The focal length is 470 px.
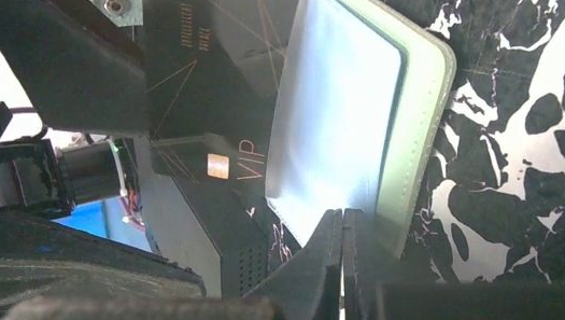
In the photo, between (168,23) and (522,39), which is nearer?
(522,39)

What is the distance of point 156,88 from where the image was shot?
17.1 centimetres

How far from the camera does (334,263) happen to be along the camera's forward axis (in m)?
0.101

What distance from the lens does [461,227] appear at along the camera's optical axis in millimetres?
116

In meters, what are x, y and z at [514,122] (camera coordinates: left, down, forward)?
(-0.050, -0.008, 0.095)

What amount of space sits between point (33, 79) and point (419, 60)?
0.465 feet

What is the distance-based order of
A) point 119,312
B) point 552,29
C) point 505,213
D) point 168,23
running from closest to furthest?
point 119,312, point 552,29, point 505,213, point 168,23

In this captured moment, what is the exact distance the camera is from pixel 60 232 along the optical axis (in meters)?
0.131

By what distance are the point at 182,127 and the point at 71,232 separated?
5.9 cm

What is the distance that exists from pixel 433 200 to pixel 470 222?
13 millimetres

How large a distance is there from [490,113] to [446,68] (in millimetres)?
15

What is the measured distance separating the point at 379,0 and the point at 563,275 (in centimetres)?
8.3

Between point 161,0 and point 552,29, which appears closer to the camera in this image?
point 552,29

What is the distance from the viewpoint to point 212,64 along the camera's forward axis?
167 millimetres

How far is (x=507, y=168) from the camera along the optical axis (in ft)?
0.325

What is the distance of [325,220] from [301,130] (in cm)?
4.4

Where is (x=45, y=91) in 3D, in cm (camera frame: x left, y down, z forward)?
(8.7, -2.6, 18.7)

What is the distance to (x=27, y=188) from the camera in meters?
0.466

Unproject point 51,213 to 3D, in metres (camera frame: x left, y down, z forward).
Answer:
(0.218, 0.051, 0.480)

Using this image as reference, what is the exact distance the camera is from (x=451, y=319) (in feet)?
0.104

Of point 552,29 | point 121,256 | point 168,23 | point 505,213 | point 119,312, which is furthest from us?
point 168,23

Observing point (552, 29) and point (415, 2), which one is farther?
point (415, 2)

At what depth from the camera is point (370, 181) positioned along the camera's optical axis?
0.139 metres
